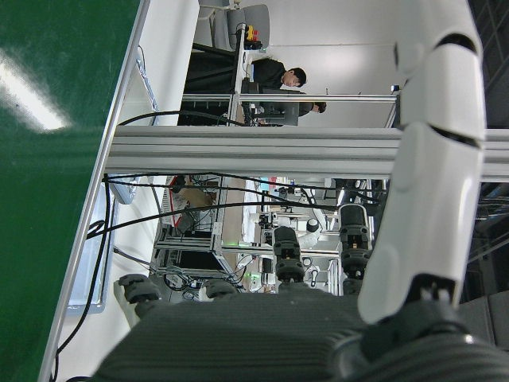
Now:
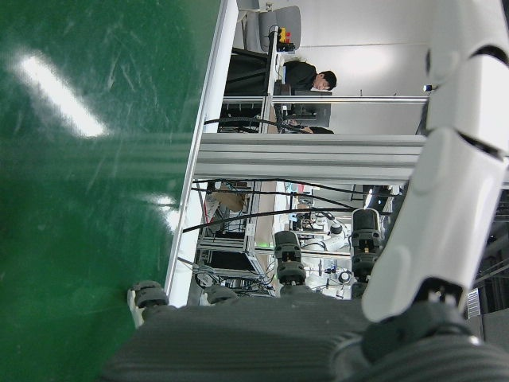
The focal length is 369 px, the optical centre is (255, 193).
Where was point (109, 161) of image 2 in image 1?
out of view
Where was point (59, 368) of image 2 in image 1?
out of view
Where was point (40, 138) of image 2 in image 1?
out of view
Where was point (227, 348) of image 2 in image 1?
on the gripper
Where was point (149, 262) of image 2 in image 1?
[38, 260]
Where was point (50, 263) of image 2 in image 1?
out of view
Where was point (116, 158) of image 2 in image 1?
out of view
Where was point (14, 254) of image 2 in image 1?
out of view
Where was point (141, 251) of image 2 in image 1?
[24, 248]
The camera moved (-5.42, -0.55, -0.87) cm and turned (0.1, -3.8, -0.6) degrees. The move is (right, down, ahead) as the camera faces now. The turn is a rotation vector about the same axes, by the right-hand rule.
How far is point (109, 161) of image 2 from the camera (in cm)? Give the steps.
In image 1: out of view, so can't triangulate
Depth: about 21.1 cm
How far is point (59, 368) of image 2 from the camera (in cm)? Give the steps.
In image 1: out of view, so can't triangulate
Depth: about 17.4 cm
